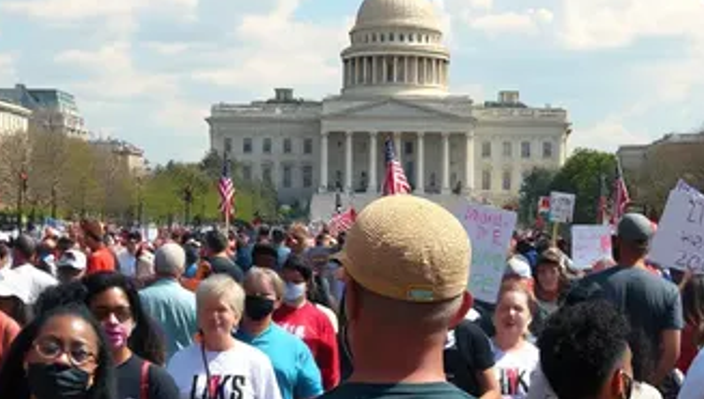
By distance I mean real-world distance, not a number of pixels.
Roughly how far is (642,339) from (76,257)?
6302 millimetres

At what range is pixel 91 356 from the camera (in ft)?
14.1

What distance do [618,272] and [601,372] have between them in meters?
3.93

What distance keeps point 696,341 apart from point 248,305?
273 cm

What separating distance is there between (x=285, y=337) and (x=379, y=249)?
16.1 feet

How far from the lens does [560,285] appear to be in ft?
41.9

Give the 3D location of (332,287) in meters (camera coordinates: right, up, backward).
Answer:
(-0.23, -1.03, -16.33)

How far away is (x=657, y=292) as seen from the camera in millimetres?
7664

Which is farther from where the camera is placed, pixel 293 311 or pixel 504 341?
pixel 293 311

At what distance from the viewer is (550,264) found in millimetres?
11299

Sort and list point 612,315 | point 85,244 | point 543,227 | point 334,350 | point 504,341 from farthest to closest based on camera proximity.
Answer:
point 543,227 > point 85,244 > point 334,350 > point 504,341 > point 612,315

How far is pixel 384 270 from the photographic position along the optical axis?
259 centimetres

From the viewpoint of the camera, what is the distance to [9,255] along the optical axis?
13128mm

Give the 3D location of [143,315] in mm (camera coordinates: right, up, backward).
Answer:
(-985, -548, -6614)

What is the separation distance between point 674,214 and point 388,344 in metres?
8.04

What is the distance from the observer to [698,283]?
8.28m

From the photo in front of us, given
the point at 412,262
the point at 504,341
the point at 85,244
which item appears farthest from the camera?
the point at 85,244

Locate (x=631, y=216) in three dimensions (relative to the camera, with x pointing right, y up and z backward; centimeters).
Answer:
(165, -10, -821)

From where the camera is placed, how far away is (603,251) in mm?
19822

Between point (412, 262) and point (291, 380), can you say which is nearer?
point (412, 262)

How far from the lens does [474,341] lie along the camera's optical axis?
7.04m

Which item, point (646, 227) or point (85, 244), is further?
point (85, 244)

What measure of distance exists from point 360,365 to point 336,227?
1224 inches
